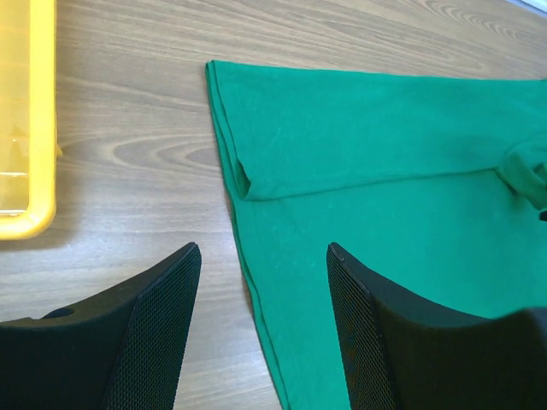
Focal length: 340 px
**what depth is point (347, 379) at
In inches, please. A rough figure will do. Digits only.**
4

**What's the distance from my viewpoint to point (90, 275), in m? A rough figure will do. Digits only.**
0.24

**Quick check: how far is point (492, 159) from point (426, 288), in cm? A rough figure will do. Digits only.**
22

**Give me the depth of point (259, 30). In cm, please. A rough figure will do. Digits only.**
34

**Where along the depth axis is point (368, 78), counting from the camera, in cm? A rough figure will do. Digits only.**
39

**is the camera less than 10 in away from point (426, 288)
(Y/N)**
N

